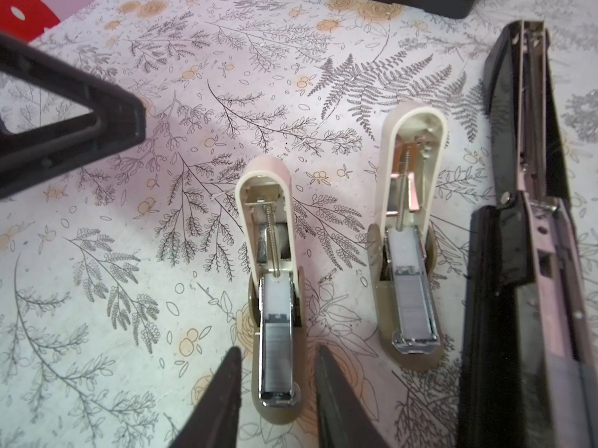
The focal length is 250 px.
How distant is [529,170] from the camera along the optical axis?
0.138 metres

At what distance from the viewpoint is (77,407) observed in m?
0.128

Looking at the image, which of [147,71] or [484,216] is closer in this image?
[484,216]

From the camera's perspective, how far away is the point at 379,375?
128 mm

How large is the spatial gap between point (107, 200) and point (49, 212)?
49 mm

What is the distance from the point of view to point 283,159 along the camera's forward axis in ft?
0.611

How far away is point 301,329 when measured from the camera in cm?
12.7

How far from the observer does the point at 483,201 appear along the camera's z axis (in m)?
0.163

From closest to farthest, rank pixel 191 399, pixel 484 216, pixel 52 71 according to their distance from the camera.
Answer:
pixel 52 71 → pixel 191 399 → pixel 484 216

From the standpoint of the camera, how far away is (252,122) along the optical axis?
20.4 cm

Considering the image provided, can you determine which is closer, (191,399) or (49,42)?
(191,399)

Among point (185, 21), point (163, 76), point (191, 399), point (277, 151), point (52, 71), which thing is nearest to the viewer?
point (52, 71)

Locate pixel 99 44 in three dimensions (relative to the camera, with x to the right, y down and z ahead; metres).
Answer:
(-0.242, -0.204, 0.279)

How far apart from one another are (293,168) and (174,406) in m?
0.150

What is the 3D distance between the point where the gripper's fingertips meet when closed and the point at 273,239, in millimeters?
47

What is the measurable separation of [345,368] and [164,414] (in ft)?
0.310

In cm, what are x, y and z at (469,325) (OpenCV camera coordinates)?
(8.3, 4.6, 13.2)

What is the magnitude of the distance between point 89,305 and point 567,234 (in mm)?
256

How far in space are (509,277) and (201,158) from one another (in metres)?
0.200

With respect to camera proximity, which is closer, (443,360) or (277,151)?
(443,360)

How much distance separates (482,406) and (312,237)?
10.4 cm

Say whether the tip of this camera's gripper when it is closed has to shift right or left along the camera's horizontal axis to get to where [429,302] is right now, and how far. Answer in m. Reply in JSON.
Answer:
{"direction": "right", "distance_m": 0.069}

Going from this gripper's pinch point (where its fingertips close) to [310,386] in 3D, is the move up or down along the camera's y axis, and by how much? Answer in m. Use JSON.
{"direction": "down", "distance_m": 0.027}

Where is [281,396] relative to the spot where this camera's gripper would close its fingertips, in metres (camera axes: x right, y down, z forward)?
(0.001, 0.022, 0.015)

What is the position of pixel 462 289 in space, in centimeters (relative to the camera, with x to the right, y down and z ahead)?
(8.6, 3.2, 14.3)

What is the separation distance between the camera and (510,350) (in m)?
0.119

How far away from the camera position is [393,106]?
200 millimetres
